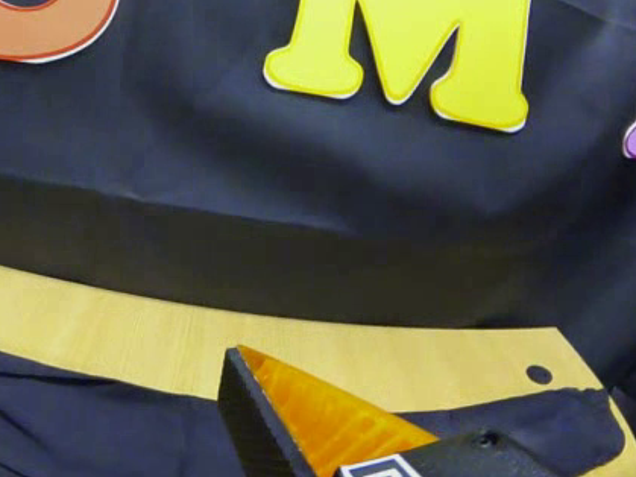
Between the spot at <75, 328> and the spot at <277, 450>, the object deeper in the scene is the spot at <75, 328>.
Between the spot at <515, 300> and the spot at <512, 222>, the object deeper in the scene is the spot at <515, 300>.
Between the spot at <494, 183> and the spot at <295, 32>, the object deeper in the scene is the spot at <494, 183>.
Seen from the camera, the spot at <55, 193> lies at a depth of 19 inches.
